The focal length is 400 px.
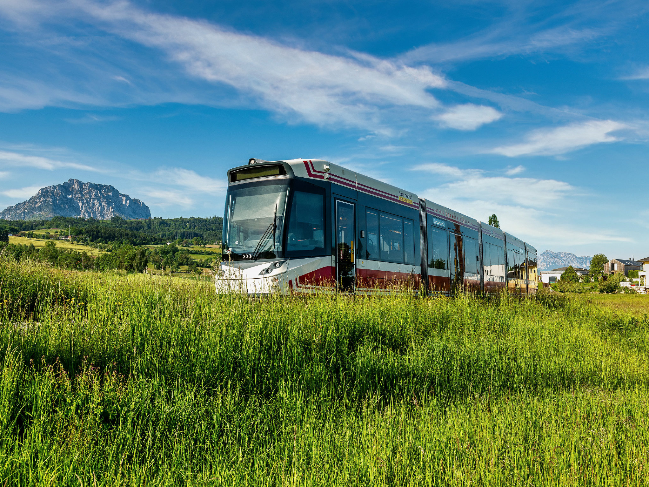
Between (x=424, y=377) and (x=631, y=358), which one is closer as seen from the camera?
(x=424, y=377)

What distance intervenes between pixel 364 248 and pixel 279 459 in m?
8.09

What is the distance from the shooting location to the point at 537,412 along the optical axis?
175 inches

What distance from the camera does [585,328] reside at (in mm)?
10780

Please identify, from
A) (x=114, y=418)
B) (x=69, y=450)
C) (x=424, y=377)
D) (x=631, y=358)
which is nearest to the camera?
(x=69, y=450)

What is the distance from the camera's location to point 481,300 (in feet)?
40.8

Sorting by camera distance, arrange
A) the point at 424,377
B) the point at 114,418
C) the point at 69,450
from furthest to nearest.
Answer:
1. the point at 424,377
2. the point at 114,418
3. the point at 69,450

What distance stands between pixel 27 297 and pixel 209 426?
26.7 ft

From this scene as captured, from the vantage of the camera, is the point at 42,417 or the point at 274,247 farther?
the point at 274,247

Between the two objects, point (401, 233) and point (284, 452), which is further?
point (401, 233)

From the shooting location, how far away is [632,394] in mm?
5647

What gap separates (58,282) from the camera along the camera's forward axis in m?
9.23

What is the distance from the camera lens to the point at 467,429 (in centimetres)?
371

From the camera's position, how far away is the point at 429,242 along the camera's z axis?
574 inches

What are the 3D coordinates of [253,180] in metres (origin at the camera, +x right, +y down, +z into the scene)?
(-1.77, -1.56, 9.95)

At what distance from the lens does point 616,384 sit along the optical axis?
22.0ft

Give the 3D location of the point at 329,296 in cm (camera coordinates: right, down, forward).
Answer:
(10, 111, 850)

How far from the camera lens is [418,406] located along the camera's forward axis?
4776 mm

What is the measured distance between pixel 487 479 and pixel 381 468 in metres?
0.73

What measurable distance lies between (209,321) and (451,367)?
3611 millimetres

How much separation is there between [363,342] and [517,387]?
2262 mm

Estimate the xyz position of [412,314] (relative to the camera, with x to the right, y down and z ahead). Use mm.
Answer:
(1831, 1482, 8478)

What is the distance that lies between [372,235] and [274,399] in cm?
737
